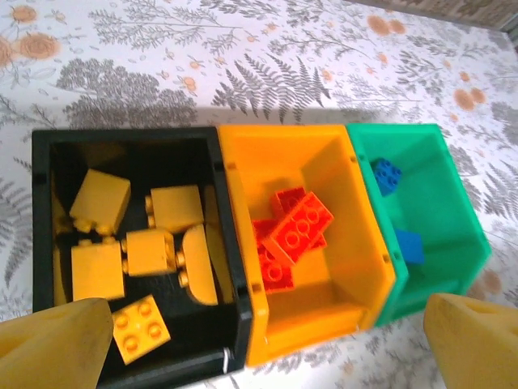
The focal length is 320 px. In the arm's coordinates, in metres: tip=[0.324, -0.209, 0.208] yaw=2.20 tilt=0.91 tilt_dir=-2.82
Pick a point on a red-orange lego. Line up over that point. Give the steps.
Red-orange lego: pixel (303, 226)
Going straight down, the gripper lands at: (184, 321)
Gap right in the image ≈ 0.090 m
Gap up in the image ≈ 0.076 m
Image right, in the arm's axes = (cos(yaw), sin(yaw)) = (cos(2.20), sin(2.20)) = (-0.589, 0.808)
Image up, in the arm's axes = (-sin(yaw), cos(yaw)) = (-0.808, -0.589)
Move = gap right × image right + gap up × image up = 0.090 × (-0.589, 0.808) + 0.076 × (-0.808, -0.589) = (-0.114, 0.028) m
Target = tip + move = (0.324, -0.209) + (-0.114, 0.028) = (0.210, -0.181) m
Distance to move = √((-0.114)² + 0.028²) = 0.117 m
Lined up before the move (within 0.02 m)? 0.117 ≥ 0.02, so no
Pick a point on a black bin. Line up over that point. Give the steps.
Black bin: pixel (207, 346)
Going straight down, the gripper lands at: (184, 321)
Gap right in the image ≈ 0.015 m
Gap up in the image ≈ -0.018 m
Image right, in the arm's axes = (cos(yaw), sin(yaw)) = (cos(2.20), sin(2.20)) = (-0.589, 0.808)
Image up, in the arm's axes = (-sin(yaw), cos(yaw)) = (-0.808, -0.589)
Move = gap right × image right + gap up × image up = 0.015 × (-0.589, 0.808) + (-0.018) × (-0.808, -0.589) = (0.006, 0.023) m
Target = tip + move = (0.324, -0.209) + (0.006, 0.023) = (0.330, -0.186) m
Distance to move = √(0.006² + 0.023²) = 0.024 m
Lined up before the move (within 0.02 m)? 0.024 ≥ 0.02, so no
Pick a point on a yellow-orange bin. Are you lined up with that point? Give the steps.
Yellow-orange bin: pixel (344, 279)
Going straight down, the gripper lands at: (184, 321)
Gap right in the image ≈ 0.142 m
Gap up in the image ≈ 0.035 m
Image right, in the arm's axes = (cos(yaw), sin(yaw)) = (cos(2.20), sin(2.20)) = (-0.589, 0.808)
Image up, in the arm's axes = (-sin(yaw), cos(yaw)) = (-0.808, -0.589)
Move = gap right × image right + gap up × image up = 0.142 × (-0.589, 0.808) + 0.035 × (-0.808, -0.589) = (-0.112, 0.094) m
Target = tip + move = (0.324, -0.209) + (-0.112, 0.094) = (0.212, -0.115) m
Distance to move = √((-0.112)² + 0.094²) = 0.146 m
Lined up (within 0.02 m)? 0.146 ≥ 0.02, so no
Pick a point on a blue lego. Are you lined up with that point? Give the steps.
Blue lego: pixel (410, 243)
Going straight down, the gripper lands at: (184, 321)
Gap right in the image ≈ 0.216 m
Gap up in the image ≈ 0.073 m
Image right, in the arm's axes = (cos(yaw), sin(yaw)) = (cos(2.20), sin(2.20)) = (-0.589, 0.808)
Image up, in the arm's axes = (-sin(yaw), cos(yaw)) = (-0.808, -0.589)
Move = gap right × image right + gap up × image up = 0.216 × (-0.589, 0.808) + 0.073 × (-0.808, -0.589) = (-0.186, 0.132) m
Target = tip + move = (0.324, -0.209) + (-0.186, 0.132) = (0.138, -0.077) m
Distance to move = √((-0.186)² + 0.132²) = 0.228 m
Lined up (within 0.02 m)? 0.228 ≥ 0.02, so no
